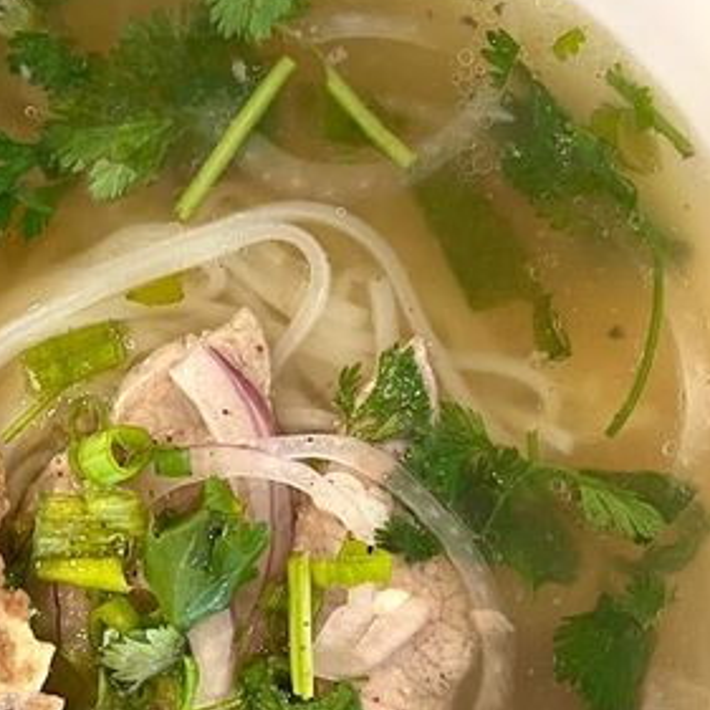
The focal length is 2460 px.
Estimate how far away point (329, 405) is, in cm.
33.8
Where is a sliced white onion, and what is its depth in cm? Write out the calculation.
Position in the image: (301, 481)
Endpoints: (195, 448), (385, 514)
Size in the image = √((385 - 195)² + (514 - 448)²) = 201 px
Actual size ≈ 2.7 cm
Distance = focal length × actual size / size in the image = 2460 × 2.7 / 201 = 33.0 cm
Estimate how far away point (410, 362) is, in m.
0.332
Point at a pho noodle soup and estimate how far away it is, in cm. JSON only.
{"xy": [152, 521], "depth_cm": 32.1}
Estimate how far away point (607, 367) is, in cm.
33.5
